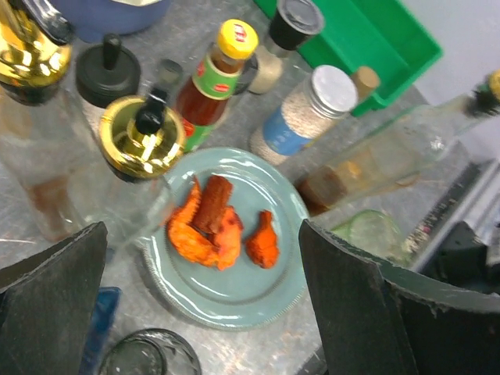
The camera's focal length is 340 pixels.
Query: What's the depth of the shiny gold cap at column 141, row 154 in this frame (m)?
Result: 0.129 m.
Query: Robot, how far forward along the approach axis is the small bottle at column 320, row 101 from your fingertips (m)?
Result: 0.206 m.
Query: Is the yellow bottle cap at column 237, row 35 less than 0.3 m from where the fingers end?
Result: Yes.
Query: I need to center on the shiny gold cap at column 141, row 154. Shift left or right?
Result: Left.
Query: The small bottle at column 320, row 101, left of the hand or right of it?
Result: Right.
